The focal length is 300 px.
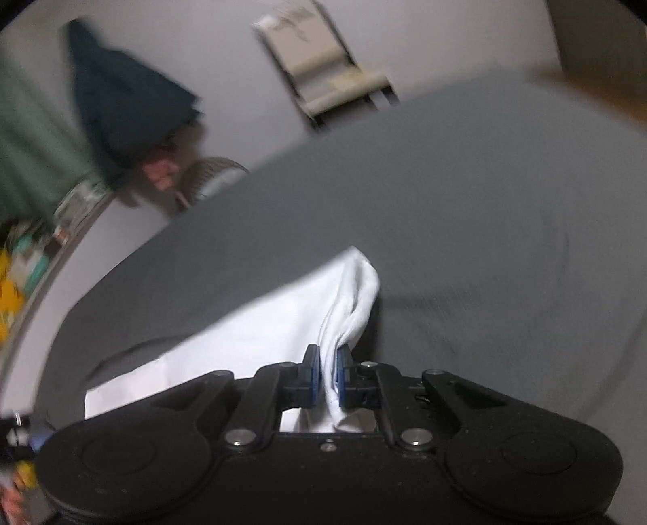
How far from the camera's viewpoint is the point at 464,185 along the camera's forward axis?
0.270 meters

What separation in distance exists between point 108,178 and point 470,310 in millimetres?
1543

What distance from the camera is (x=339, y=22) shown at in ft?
3.959

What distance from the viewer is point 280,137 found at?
163.8 cm

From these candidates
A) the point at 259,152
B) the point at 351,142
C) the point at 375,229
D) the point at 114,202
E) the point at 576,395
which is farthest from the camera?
the point at 259,152

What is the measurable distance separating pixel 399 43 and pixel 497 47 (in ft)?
2.637

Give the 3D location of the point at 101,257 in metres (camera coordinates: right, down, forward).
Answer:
(-0.979, -0.097, 1.005)

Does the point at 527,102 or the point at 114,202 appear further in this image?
the point at 114,202

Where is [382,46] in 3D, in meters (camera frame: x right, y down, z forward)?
(0.306, -1.374, 1.351)

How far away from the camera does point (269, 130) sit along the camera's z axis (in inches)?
62.63

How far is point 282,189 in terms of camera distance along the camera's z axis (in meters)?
0.437

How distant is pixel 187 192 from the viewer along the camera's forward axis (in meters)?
1.564

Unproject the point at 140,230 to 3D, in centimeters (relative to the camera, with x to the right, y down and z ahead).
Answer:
(-100.0, -26.0, 133.7)

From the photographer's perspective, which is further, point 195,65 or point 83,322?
point 195,65

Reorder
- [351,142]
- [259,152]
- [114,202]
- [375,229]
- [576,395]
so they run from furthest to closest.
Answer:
[259,152], [114,202], [351,142], [375,229], [576,395]

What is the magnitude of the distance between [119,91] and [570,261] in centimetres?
156.9

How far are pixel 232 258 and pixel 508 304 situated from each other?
12.69 inches

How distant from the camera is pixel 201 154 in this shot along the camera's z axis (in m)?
1.568

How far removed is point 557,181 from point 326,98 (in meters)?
1.113

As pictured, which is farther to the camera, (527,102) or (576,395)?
(527,102)

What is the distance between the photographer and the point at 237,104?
4.718 feet

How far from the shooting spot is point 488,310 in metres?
0.181

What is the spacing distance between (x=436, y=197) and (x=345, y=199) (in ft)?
0.369
